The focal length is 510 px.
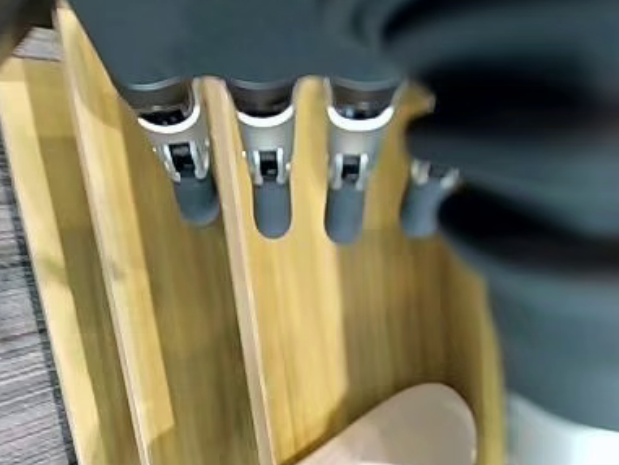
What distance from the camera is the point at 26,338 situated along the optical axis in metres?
0.629

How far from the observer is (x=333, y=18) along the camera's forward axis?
0.235 feet

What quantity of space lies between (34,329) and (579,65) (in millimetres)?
704

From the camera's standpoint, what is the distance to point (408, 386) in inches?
16.02

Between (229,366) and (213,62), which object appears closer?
(213,62)

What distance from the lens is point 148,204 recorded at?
45.1 centimetres

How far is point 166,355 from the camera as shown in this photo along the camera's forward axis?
45.0cm

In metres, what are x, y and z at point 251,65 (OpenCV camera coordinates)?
(-0.010, -0.028, 0.092)

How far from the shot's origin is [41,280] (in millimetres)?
564

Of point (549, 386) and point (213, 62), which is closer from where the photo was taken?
point (549, 386)

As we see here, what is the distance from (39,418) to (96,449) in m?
0.104

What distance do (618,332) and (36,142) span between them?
61.4 centimetres

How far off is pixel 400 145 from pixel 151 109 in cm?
30.4

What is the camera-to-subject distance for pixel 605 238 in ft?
0.149

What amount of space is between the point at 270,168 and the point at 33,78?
19.48 inches

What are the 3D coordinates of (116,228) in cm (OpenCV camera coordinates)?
(-15.7, -0.1, 43.5)

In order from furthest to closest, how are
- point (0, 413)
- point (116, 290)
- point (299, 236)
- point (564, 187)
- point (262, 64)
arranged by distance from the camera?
point (0, 413) → point (116, 290) → point (299, 236) → point (262, 64) → point (564, 187)

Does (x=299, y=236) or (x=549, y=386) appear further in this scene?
(x=299, y=236)

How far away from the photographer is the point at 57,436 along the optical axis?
64.1 cm

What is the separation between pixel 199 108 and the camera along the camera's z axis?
5.33 inches

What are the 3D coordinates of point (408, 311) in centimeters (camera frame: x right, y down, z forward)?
(8.4, 6.7, 42.0)

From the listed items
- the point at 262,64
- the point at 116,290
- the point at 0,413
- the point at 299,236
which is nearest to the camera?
the point at 262,64

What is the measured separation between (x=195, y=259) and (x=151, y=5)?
1.339ft
